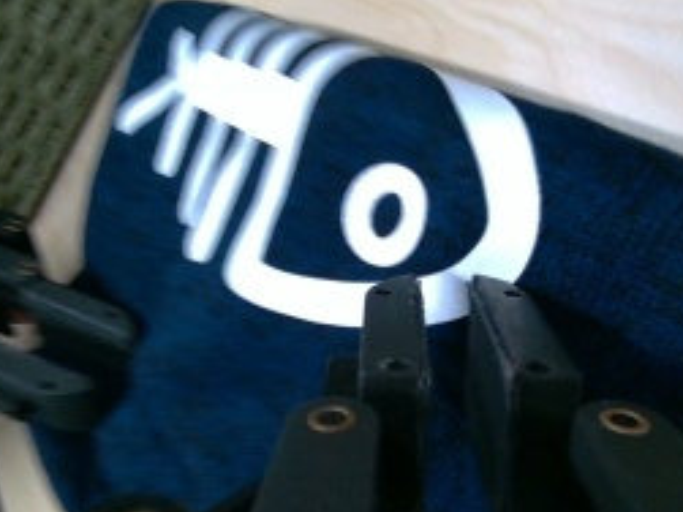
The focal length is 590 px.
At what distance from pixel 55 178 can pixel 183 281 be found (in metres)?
0.20

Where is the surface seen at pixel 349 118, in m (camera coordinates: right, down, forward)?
(0.002, -0.034, 0.148)

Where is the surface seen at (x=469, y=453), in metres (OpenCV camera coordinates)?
(0.022, 0.035, 0.100)

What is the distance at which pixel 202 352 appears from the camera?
0.18 metres

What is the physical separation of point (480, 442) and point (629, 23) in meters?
0.10

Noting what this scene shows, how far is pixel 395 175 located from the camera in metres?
0.14

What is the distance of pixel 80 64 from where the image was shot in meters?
0.33

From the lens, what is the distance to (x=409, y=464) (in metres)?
0.07

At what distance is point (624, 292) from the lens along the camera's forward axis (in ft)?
0.29

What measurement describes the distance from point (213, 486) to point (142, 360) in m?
0.05

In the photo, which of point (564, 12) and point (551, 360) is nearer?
point (551, 360)

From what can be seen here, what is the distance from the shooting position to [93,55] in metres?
0.33

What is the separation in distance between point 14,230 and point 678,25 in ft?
0.70

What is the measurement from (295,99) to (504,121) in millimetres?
70

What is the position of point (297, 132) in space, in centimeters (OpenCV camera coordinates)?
(-1.1, -3.3, 16.3)

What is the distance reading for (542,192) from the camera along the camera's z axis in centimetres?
10.1

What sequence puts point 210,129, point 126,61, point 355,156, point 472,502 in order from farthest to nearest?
point 126,61 → point 210,129 → point 355,156 → point 472,502

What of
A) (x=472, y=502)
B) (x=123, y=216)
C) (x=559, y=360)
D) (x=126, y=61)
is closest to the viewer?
(x=559, y=360)

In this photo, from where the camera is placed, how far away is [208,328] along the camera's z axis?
0.579ft

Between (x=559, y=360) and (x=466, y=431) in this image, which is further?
(x=466, y=431)

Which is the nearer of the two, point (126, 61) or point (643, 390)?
point (643, 390)

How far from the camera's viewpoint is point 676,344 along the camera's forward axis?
0.275ft

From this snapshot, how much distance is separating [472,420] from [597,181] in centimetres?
4.4
